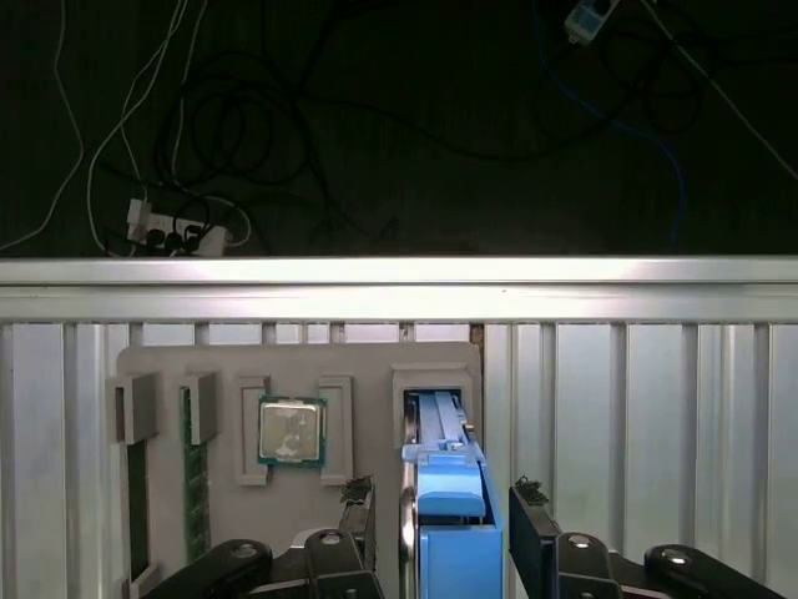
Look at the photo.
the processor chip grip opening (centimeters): 3.6
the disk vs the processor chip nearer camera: disk
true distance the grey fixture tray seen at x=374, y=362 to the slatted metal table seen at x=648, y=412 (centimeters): 15.8
